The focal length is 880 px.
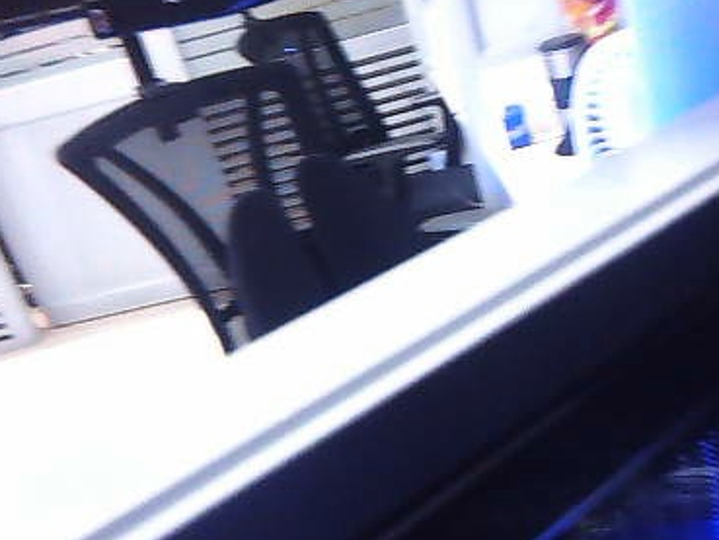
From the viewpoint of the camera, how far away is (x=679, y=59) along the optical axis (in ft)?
1.266

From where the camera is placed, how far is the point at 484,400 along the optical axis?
0.149 m

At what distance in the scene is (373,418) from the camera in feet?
0.456

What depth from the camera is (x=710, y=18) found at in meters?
0.375

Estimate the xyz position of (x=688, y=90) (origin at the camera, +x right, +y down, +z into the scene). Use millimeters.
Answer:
(146, -80, 388)

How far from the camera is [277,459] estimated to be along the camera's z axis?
132 millimetres

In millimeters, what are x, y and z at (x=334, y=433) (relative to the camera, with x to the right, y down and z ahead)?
(-4, 25, 135)

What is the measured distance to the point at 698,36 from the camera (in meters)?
0.379

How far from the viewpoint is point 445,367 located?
144 millimetres

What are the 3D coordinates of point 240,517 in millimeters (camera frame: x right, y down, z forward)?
(-17, 36, 129)

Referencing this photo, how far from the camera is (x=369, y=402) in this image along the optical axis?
0.140m

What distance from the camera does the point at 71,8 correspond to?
0.237 m
